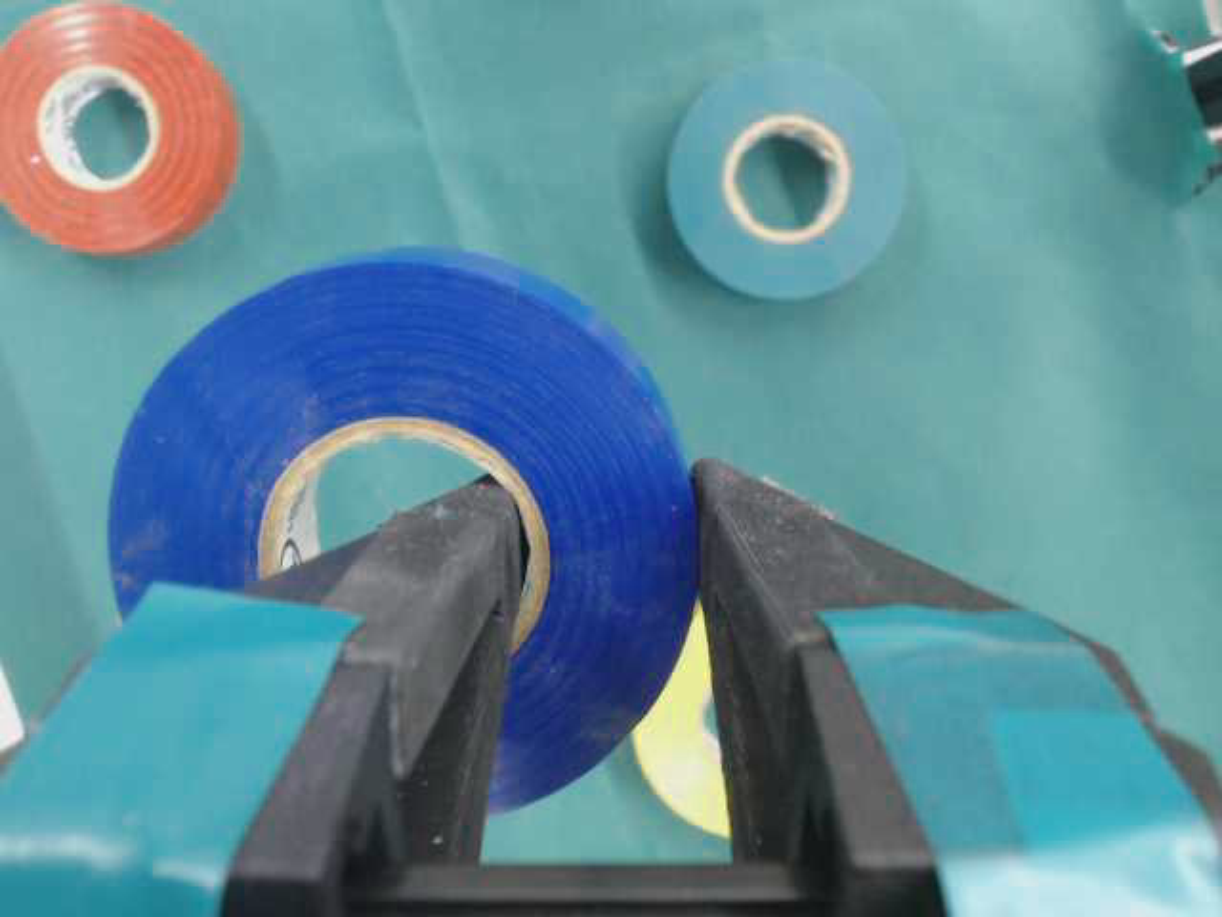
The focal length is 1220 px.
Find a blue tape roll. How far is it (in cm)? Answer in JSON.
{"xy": [787, 94], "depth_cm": 36.7}
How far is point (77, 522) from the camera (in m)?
0.396
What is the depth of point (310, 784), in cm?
7.4
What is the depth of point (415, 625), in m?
0.097
